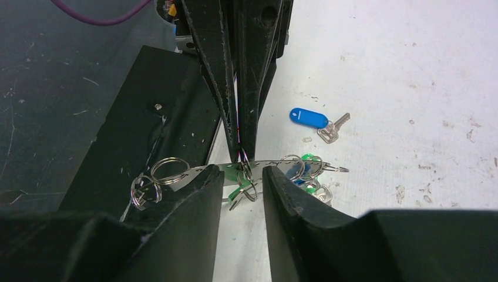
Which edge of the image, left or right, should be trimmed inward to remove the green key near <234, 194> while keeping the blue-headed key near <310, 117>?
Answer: Left.
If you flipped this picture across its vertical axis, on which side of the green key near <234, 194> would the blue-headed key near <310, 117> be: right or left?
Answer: Left.
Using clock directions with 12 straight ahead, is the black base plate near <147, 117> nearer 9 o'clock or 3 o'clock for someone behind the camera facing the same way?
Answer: 9 o'clock.
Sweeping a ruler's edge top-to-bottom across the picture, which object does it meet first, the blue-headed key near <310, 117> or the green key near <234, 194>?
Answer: The blue-headed key.
